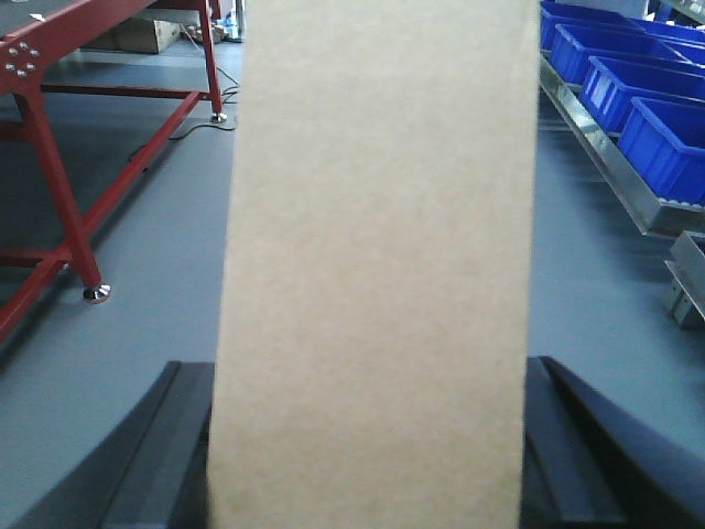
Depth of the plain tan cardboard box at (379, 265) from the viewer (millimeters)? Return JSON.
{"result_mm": 81}
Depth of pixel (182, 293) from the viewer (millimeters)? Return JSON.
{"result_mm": 1707}
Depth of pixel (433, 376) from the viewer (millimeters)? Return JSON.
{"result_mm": 79}
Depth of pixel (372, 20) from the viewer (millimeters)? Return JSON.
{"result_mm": 84}
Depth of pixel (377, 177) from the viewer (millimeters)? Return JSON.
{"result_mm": 82}
